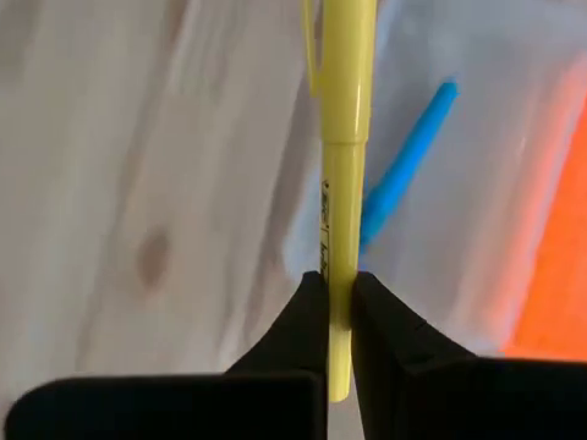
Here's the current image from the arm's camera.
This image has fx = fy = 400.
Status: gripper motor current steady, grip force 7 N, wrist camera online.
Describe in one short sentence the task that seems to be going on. The gripper is moving a yellow pen, probably to put it in the container.
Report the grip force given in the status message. 7 N
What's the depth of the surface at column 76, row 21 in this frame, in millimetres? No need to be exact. 266 millimeters
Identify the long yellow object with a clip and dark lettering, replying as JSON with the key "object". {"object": "pen"}
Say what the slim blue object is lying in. a pale, see-through container
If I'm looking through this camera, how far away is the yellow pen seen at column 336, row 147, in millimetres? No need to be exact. 88 millimeters
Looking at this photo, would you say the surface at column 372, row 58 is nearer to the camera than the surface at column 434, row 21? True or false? true
